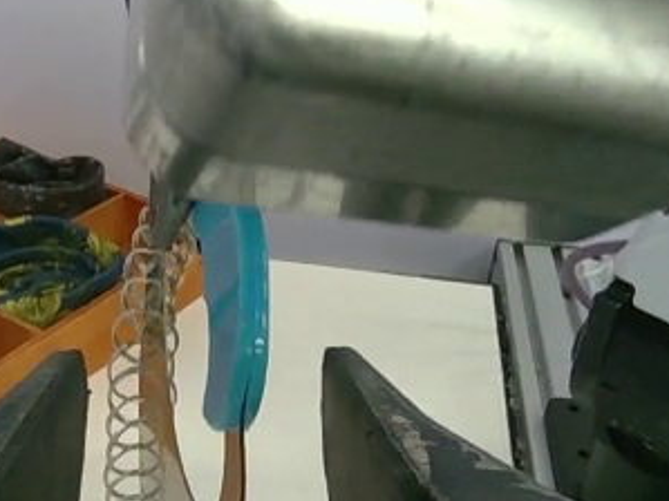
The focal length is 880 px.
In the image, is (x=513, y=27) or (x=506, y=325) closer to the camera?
(x=513, y=27)

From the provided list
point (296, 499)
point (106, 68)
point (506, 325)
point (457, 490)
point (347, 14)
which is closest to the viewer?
point (347, 14)

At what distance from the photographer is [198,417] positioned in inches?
20.02

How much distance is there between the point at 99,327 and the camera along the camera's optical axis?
0.53m

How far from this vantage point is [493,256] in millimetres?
739

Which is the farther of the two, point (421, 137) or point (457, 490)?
point (457, 490)

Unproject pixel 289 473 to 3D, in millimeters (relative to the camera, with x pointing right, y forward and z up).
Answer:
(-25, 480, -122)

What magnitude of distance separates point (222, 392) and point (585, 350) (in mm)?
286

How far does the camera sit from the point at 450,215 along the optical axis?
0.07 metres

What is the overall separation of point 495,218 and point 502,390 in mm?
517

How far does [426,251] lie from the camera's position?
74.0 centimetres

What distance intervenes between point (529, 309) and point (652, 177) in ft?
2.00

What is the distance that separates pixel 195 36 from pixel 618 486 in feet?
1.38

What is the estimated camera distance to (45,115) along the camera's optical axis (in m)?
0.71

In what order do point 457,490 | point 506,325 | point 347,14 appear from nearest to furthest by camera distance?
point 347,14, point 457,490, point 506,325

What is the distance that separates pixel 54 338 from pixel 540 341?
0.33 meters

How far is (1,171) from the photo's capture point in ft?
2.04

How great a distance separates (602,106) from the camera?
0.161ft

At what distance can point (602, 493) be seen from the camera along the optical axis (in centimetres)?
43.4

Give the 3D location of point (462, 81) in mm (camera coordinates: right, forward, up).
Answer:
(6, 46, 9)

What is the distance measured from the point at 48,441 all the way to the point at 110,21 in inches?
24.15

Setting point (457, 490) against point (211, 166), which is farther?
point (457, 490)

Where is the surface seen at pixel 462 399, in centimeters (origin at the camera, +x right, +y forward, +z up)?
(7.7, 55.3, -9.2)
